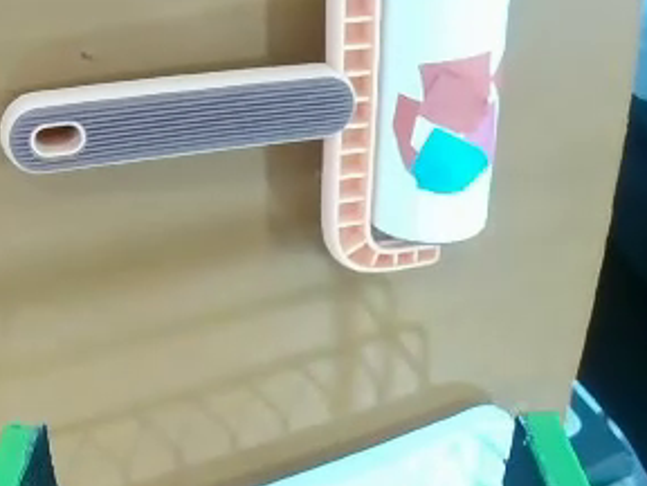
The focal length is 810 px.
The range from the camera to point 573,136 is 368mm.
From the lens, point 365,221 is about 297mm away.
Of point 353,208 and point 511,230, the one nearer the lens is point 353,208.
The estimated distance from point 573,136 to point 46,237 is 240mm.
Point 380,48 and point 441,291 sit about 135mm from each other.
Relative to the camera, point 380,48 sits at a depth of 268mm.
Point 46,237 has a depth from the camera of 265mm.
